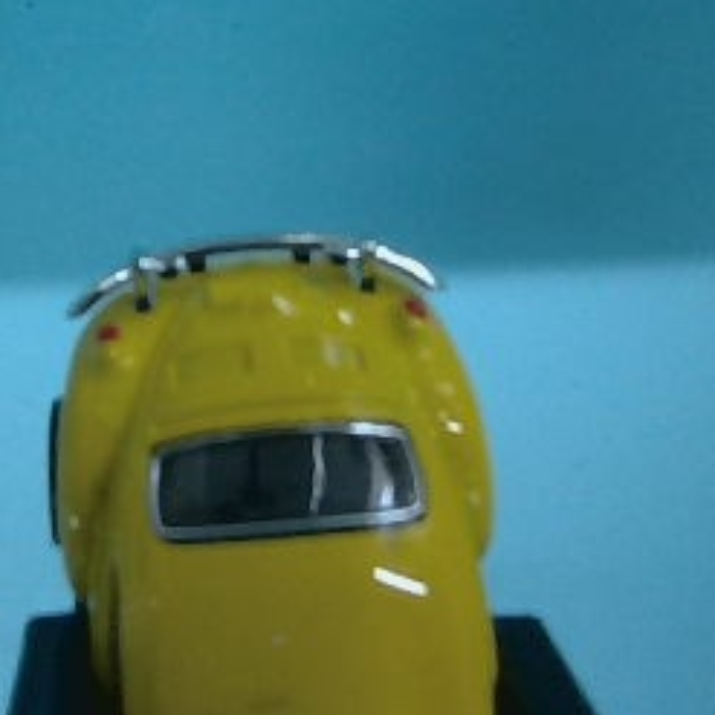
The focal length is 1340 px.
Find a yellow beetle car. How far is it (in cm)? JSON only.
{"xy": [273, 490], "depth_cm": 12.9}
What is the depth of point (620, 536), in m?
0.257
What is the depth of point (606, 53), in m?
0.247
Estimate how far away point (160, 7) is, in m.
0.256
